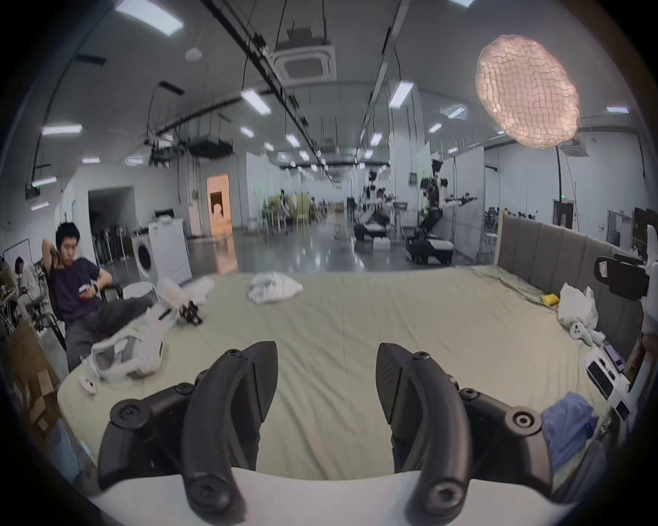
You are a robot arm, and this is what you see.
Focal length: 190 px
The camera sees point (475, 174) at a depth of 7 feet.
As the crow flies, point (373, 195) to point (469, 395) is 14 feet.
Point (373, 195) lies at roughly 13 feet from the camera.
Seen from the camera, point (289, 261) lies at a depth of 10 feet.
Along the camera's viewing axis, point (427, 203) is 8 feet out.
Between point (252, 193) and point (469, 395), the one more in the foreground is point (469, 395).
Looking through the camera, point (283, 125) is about 19 feet away.
